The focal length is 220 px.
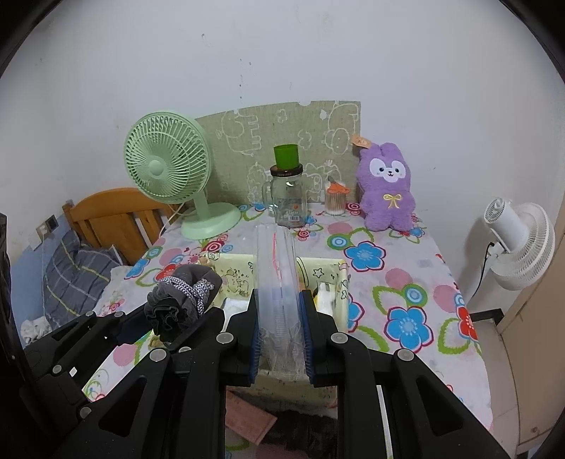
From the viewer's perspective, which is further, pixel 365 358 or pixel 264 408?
pixel 264 408

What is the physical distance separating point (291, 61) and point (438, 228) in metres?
0.659

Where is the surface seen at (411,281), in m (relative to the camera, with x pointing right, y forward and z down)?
(0.230, 0.330, 0.070)

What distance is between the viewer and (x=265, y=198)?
637 millimetres

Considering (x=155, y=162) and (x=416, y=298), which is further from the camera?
(x=155, y=162)

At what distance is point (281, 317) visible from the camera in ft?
0.319

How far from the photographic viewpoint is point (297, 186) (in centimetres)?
46.1

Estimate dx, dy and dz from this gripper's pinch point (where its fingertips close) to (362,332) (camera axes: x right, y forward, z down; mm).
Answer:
(113, 142, 91)

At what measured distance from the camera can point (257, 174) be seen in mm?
601

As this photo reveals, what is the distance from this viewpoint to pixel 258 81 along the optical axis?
44.3 centimetres

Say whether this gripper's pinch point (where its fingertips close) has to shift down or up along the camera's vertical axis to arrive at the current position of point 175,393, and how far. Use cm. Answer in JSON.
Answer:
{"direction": "down", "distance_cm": 1.9}

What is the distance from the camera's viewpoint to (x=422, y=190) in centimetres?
52.8

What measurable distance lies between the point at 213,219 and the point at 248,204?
0.131 m

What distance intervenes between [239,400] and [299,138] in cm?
56.5

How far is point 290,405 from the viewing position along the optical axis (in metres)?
0.200

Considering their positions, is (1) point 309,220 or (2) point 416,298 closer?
(2) point 416,298

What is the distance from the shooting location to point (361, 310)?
0.990 ft

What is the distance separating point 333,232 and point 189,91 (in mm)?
555

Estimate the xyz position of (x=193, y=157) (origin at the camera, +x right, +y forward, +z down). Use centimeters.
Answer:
(-17.1, 37.8, -16.5)

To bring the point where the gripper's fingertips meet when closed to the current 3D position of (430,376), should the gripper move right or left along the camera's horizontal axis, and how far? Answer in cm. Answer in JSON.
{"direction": "right", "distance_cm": 5.0}

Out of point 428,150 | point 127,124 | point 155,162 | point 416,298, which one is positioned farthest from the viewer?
point 127,124

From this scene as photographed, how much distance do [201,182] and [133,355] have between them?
1.188ft

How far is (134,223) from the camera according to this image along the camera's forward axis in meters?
0.776

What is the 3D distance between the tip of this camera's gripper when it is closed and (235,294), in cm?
21.4

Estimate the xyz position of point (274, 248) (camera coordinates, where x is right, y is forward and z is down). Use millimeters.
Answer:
(-4, 135, 4)

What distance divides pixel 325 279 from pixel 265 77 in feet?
1.641

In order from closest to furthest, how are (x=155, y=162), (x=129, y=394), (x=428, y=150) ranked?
(x=129, y=394)
(x=155, y=162)
(x=428, y=150)
